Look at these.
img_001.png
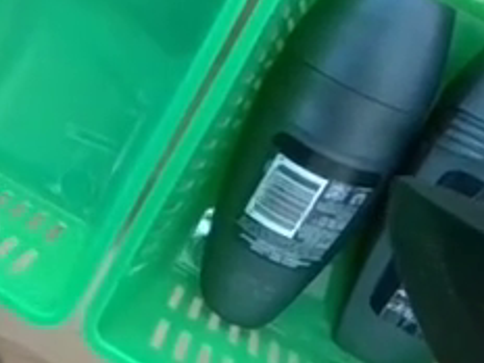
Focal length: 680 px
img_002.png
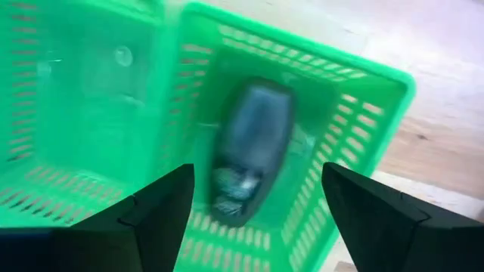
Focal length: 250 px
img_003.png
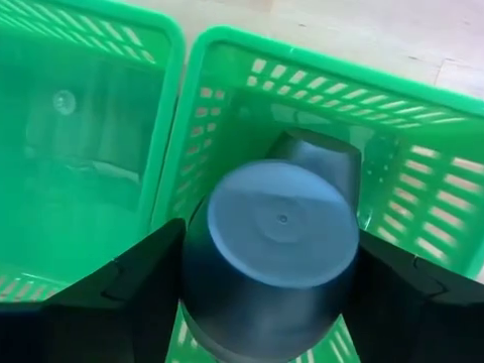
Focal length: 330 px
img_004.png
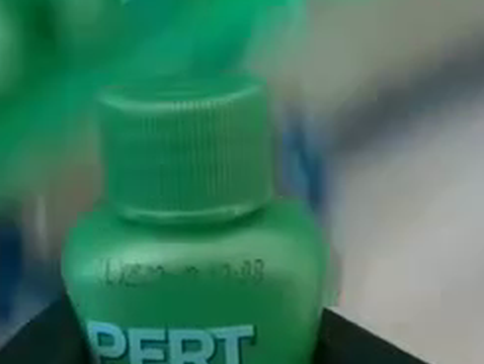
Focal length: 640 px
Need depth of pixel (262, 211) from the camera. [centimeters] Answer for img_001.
20.1

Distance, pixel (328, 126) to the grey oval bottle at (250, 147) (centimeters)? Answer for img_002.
6.3

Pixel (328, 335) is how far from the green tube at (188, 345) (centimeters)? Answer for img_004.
2.1

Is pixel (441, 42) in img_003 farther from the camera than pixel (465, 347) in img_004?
Nope.

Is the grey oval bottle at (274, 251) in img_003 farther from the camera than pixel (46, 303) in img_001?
Nope.

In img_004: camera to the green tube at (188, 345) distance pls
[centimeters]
8.1

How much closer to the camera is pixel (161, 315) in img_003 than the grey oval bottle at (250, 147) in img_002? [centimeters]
6.5

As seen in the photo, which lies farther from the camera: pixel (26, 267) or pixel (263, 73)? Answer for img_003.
pixel (26, 267)

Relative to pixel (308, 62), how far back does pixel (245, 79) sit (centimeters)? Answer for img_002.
2.9

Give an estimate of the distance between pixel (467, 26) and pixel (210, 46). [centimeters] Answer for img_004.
11.6

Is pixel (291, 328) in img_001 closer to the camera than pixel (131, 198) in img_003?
Nope.

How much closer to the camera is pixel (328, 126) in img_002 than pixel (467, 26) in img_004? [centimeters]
6.9

